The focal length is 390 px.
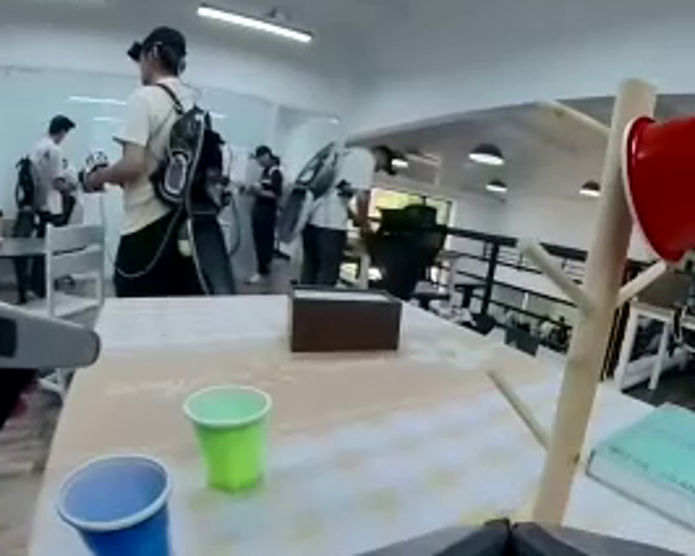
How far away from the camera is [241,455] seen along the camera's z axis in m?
0.342

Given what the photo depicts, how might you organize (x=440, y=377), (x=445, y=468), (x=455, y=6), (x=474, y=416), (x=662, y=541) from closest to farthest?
(x=662, y=541) < (x=445, y=468) < (x=474, y=416) < (x=440, y=377) < (x=455, y=6)

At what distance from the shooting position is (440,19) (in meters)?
4.319

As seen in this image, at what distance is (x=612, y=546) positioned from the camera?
0.065 meters

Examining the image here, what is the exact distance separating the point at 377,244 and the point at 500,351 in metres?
1.993

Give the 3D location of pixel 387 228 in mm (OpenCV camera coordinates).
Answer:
(278, -358, 2895)

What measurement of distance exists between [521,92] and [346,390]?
3.723 meters

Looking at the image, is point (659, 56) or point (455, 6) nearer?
point (659, 56)

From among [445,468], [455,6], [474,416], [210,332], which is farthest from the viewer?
[455,6]

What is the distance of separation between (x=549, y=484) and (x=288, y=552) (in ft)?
0.679

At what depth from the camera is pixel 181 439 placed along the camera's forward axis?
433 mm

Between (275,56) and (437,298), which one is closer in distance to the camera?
(437,298)

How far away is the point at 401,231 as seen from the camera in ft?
9.497

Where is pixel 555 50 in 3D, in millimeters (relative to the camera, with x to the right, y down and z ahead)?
(1660, -2115, 2990)

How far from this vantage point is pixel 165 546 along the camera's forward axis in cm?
23.4

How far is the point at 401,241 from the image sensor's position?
286.2 centimetres

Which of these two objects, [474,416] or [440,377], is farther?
[440,377]

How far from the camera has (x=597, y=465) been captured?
0.339 meters

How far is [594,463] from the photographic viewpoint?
13.47 inches

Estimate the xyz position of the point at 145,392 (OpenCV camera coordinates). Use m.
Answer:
(-0.280, 0.144, 0.540)

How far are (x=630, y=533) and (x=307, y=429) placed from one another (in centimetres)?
37.2

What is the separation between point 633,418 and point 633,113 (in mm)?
525

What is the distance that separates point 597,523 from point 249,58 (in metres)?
6.242
